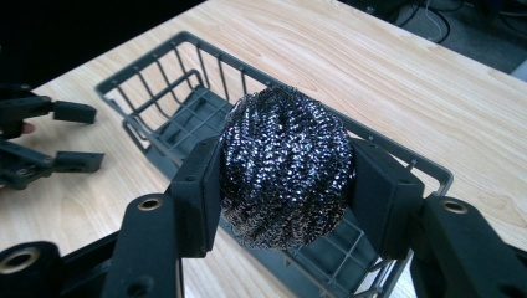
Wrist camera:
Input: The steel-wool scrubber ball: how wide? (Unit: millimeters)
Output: Approximately 45 millimeters.
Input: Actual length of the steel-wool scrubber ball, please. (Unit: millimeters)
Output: Approximately 66 millimeters.
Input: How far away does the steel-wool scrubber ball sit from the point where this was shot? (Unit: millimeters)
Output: Approximately 92 millimeters.
